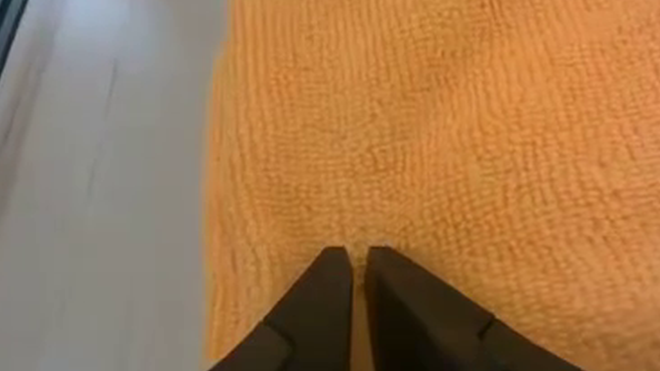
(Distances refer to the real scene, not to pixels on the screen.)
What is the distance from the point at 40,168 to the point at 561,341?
0.119 m

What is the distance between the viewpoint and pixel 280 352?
6.6cm

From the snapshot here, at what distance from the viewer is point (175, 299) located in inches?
4.26

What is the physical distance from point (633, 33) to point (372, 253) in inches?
2.53

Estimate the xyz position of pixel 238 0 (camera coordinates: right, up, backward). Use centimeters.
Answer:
(-2.3, 4.7, -14.5)

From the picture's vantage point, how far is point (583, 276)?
0.092 m

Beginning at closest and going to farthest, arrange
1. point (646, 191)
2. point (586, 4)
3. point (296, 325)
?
1. point (296, 325)
2. point (646, 191)
3. point (586, 4)

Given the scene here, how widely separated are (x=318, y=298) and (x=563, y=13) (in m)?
0.078

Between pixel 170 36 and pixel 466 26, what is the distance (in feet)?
0.254

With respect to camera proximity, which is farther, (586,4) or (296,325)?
(586,4)

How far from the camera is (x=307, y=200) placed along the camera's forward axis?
0.363 feet

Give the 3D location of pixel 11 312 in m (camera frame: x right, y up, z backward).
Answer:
(-0.066, -0.026, -0.117)

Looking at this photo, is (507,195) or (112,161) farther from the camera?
(112,161)

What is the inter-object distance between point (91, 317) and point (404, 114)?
2.86 inches

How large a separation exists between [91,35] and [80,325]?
9.1 centimetres

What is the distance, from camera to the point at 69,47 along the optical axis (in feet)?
0.537

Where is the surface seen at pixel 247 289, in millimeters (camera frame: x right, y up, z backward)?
(-15, -18, -104)

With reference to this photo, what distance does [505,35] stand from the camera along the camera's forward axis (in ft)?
0.387

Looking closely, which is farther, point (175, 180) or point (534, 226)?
point (175, 180)

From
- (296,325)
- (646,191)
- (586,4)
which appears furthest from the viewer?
(586,4)

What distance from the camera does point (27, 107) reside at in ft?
0.504

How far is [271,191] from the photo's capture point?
0.368 ft

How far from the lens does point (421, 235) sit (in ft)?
0.338
